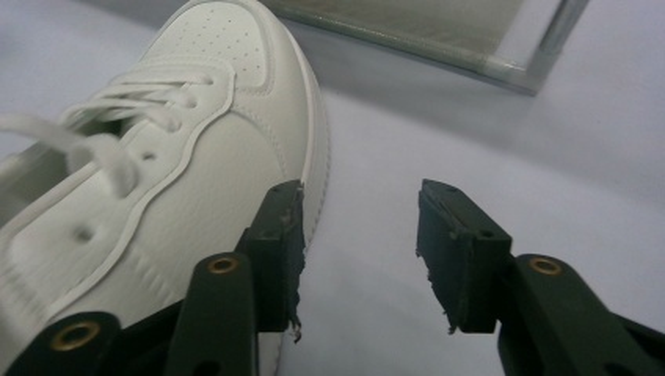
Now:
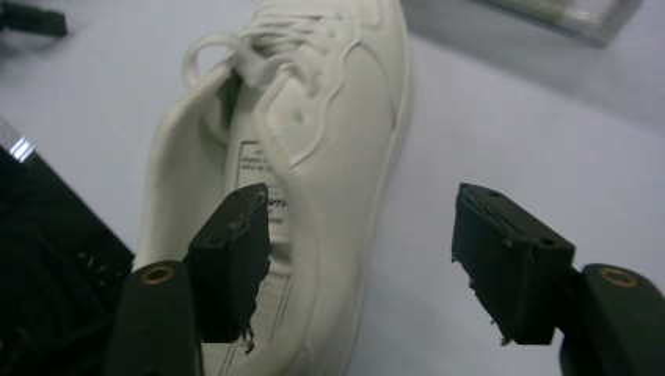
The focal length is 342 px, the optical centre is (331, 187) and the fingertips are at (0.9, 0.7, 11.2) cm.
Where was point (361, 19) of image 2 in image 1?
[239, 82]
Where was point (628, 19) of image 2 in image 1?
[552, 65]
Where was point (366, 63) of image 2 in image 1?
[241, 133]
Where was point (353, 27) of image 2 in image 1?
[226, 92]
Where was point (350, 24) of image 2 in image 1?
[223, 88]
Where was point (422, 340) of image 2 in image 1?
out of view
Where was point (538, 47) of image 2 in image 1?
[464, 98]
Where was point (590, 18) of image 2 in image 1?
[515, 65]
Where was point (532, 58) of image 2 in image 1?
[458, 110]
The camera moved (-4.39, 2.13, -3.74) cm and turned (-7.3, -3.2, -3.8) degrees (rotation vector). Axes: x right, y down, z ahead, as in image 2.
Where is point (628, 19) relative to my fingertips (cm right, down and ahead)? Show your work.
Same point in image 1: (552, 65)
Lens distortion: small
Without the rotation = (552, 65) rotated by (7.3, 3.2, 3.8) degrees = (603, 24)
Shift in x = 603 - 628 = -25 px
Pixels from centre = 603 - 331 = 272 px
Depth = (focal length * move right - pixels from centre * move ahead) / shift = (342 * (-4.39) - 272 * (-3.74)) / (-25) = (-1501.38 - (-1017.28)) / (-25) = -484.1 / (-25) = 19.4 cm
Right of the camera = (x - centre x) * depth / focal length = (628 - 331) * 19.4 / 342 = 16.8 cm
Down from the camera = (y - centre y) * depth / focal length = (19 - 187) * 19.4 / 342 = -9.5 cm
Offset = (right, down, depth) - fingertips = (16.8, -9.5, 19.4) - (0.9, 0.7, 11.2) = (15.9, -10.2, 8.2) cm
Between the fingers? no
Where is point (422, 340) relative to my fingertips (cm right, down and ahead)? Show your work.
Same point in image 1: out of view, so can't triangulate
Depth ~ 17.6 cm
Right of the camera = (x - centre x) * depth / focal length = (422 - 331) * 17.6 / 342 = 4.7 cm
Down from the camera = (y - centre y) * depth / focal length = (340 - 187) * 17.6 / 342 = 7.9 cm
Offset = (right, down, depth) - fingertips = (4.7, 7.9, 17.6) - (0.9, 0.7, 11.2) = (3.8, 7.2, 6.4) cm
Between the fingers? no
